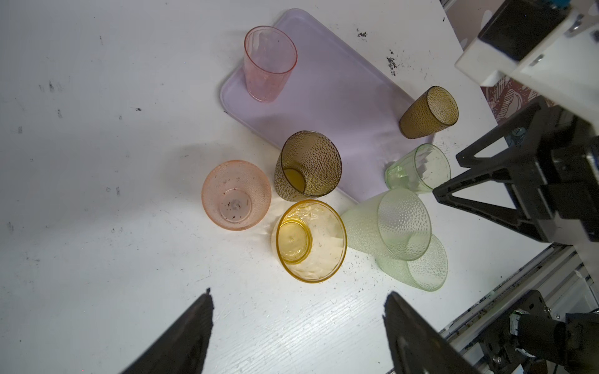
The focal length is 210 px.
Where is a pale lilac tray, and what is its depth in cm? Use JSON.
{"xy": [340, 99], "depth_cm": 40.6}
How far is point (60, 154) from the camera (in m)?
0.254
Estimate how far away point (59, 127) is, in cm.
26.0
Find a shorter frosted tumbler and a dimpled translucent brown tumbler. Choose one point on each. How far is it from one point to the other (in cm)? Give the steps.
Shorter frosted tumbler: at (387, 222), depth ~ 23.9 cm
Dimpled translucent brown tumbler: at (431, 113), depth ~ 35.7 cm
Difference in the image plane ~ 19.6 cm
Depth difference = 35.7 - 23.9 = 11.8 cm
Straight-line distance = sqrt(difference in the image plane**2 + depth difference**2) = sqrt(19.6**2 + 11.8**2) = 22.9 cm
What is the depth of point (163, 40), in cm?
32.8
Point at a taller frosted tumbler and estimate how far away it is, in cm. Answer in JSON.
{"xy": [273, 47], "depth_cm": 31.9}
